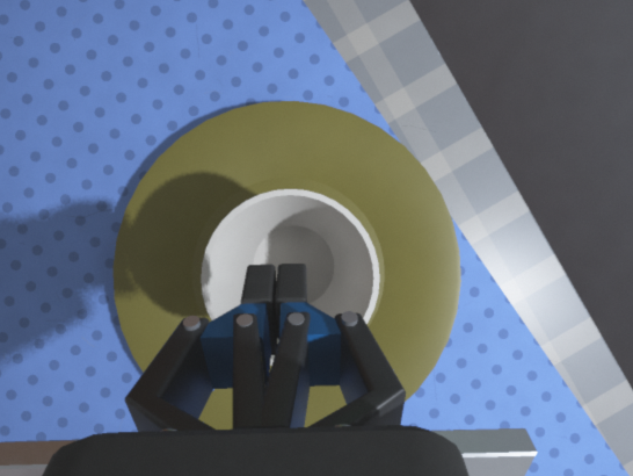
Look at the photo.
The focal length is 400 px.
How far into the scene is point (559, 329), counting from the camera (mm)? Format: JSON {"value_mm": 291}
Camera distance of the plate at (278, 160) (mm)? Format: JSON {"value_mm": 275}
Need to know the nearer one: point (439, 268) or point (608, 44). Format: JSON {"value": "point (439, 268)"}
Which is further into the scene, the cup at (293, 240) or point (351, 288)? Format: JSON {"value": "cup at (293, 240)"}
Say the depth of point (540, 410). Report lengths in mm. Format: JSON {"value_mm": 291}
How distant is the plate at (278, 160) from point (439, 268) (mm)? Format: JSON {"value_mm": 133}
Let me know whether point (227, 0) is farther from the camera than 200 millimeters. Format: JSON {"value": true}
